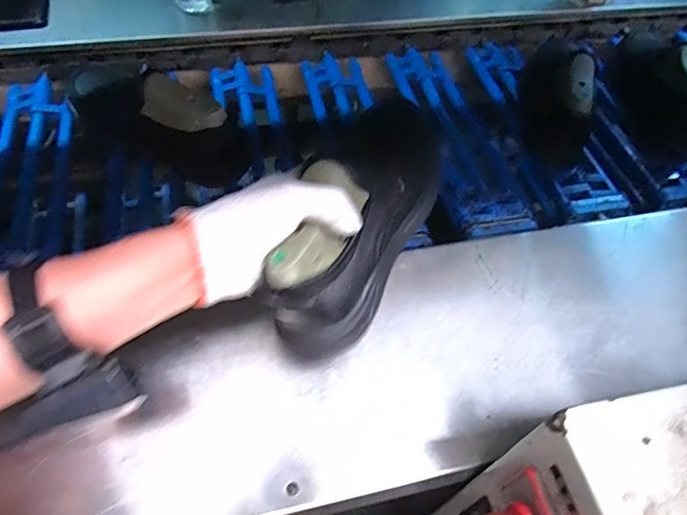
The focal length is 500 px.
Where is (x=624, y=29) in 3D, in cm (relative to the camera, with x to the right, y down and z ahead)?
(52.3, -42.5, 93.4)

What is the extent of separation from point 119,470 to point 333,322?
0.215m

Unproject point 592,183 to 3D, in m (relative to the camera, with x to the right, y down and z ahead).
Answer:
(0.336, -0.100, 0.677)

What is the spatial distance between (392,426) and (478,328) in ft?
0.441

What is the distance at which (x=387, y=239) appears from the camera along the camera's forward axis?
41.7cm

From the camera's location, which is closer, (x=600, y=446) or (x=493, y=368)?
(x=600, y=446)

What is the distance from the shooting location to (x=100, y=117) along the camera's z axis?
656 mm

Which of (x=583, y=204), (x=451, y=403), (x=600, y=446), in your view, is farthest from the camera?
(x=583, y=204)

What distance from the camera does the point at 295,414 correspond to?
443mm

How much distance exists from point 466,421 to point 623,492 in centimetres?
18.4

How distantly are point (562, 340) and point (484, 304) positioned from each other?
0.272 feet

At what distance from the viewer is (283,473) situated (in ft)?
1.362

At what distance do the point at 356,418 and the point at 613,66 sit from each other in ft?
2.399

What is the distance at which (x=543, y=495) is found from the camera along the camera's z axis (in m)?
0.315

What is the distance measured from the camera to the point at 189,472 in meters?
0.412

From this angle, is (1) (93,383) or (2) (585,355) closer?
(1) (93,383)

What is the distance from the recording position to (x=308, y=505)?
40.3cm

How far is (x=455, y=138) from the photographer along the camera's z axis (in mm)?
731

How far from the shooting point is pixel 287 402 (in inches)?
17.65

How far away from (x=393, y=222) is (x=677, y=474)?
9.93 inches

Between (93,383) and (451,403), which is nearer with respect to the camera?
(93,383)

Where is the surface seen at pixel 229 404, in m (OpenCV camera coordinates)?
(-0.101, 0.130, 0.445)

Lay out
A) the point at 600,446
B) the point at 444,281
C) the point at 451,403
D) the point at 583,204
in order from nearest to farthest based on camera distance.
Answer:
the point at 600,446 → the point at 451,403 → the point at 444,281 → the point at 583,204
